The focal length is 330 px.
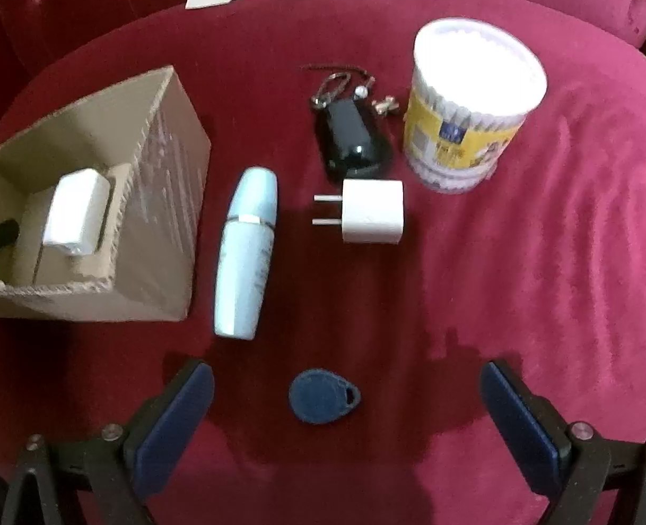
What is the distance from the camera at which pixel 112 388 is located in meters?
0.15

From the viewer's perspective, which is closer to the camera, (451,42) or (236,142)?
(451,42)

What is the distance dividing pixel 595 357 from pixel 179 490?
257mm

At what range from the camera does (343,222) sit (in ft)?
0.50

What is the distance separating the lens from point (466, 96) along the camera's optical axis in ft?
0.36

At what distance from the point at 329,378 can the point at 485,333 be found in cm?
8.4

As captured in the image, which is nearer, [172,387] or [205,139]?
[172,387]

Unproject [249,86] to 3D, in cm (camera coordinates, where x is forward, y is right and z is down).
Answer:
(21.5, -5.8, -13.1)

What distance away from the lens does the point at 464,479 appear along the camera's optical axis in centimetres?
13.0

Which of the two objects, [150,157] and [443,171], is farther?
[443,171]

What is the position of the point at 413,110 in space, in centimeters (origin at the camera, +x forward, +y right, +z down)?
(14.0, 4.2, -7.3)

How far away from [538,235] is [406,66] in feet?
0.51

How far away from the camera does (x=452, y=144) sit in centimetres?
13.5

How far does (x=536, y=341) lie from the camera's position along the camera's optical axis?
14.8 centimetres

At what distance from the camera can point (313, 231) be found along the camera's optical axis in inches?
6.94

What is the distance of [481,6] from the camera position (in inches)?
9.55

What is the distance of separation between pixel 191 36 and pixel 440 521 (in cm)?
43.1

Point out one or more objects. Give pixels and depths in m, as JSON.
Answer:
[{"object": "black car key", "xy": [352, 141], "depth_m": 0.157}, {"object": "cotton swab tub", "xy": [472, 107], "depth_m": 0.109}, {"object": "blue key fob", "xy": [324, 397], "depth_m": 0.145}, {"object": "light blue bottle", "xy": [247, 252], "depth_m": 0.154}, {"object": "red seat cushion", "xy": [594, 243], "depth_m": 0.162}]
